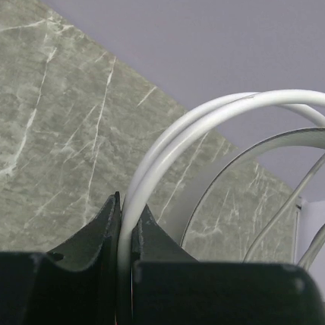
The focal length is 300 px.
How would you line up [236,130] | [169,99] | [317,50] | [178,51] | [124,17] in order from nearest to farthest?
[317,50]
[124,17]
[178,51]
[169,99]
[236,130]

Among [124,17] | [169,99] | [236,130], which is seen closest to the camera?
[124,17]

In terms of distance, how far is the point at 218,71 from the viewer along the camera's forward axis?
0.504 meters

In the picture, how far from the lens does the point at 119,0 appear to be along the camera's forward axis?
43.2 cm

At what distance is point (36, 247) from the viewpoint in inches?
14.77

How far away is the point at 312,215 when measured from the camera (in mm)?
805

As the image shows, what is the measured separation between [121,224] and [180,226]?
0.171 feet

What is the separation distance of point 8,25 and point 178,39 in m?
0.252

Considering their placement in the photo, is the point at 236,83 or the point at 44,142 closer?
the point at 44,142

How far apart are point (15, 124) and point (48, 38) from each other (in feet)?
0.500

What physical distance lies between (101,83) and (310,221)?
64.7cm

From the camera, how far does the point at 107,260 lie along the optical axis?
2.73 inches

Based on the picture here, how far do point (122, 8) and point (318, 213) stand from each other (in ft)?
2.255

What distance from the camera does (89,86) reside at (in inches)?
18.72

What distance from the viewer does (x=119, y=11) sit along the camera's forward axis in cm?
44.9

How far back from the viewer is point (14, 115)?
0.394 m

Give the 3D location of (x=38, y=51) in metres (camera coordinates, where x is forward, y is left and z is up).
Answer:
(0.435, 0.186, 0.167)

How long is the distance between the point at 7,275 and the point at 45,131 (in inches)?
16.43

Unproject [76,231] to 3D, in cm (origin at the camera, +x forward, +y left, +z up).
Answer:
(41.2, 12.2, -9.7)

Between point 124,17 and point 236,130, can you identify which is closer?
point 124,17

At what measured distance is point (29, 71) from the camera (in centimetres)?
41.9

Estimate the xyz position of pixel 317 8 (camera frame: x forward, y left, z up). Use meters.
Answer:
(0.377, -0.189, 0.188)
